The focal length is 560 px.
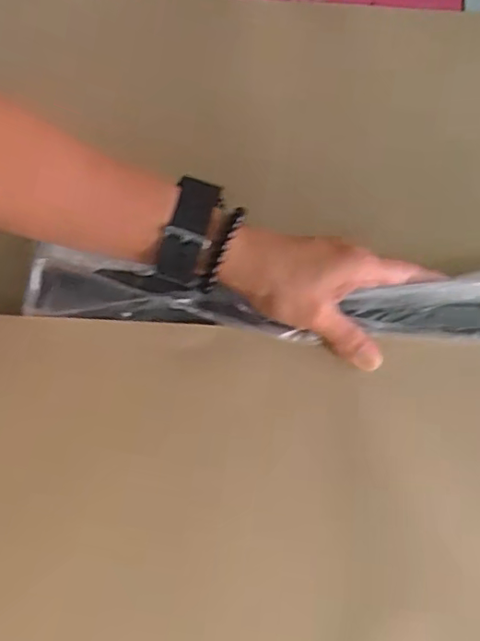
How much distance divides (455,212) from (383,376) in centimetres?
21.0

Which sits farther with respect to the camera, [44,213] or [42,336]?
[42,336]

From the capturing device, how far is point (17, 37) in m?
0.509

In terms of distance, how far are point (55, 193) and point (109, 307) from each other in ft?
0.263

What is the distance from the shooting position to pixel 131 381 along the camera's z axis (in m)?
0.372

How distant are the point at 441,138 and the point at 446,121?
18 mm

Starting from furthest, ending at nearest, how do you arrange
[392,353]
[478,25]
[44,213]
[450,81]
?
[478,25] → [450,81] → [392,353] → [44,213]

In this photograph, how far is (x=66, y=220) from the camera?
1.027 feet

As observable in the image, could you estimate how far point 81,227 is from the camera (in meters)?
0.316

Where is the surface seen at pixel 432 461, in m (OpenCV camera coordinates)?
(0.116, 0.083, 0.362)

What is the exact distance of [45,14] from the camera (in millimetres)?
490

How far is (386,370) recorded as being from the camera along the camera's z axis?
0.358m

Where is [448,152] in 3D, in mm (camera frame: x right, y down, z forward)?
(172, -139, 454)

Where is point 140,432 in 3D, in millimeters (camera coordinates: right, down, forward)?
(-64, 70, 379)

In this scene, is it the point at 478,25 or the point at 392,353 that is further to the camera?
the point at 478,25

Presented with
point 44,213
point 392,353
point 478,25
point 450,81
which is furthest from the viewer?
point 478,25

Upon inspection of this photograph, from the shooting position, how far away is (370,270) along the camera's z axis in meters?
0.342

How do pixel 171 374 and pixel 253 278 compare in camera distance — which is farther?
pixel 171 374

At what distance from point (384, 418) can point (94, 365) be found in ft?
0.605

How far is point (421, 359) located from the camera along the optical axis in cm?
35.8

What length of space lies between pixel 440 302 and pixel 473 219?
6.82 inches

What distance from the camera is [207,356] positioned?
14.33 inches

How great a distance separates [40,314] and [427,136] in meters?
0.328
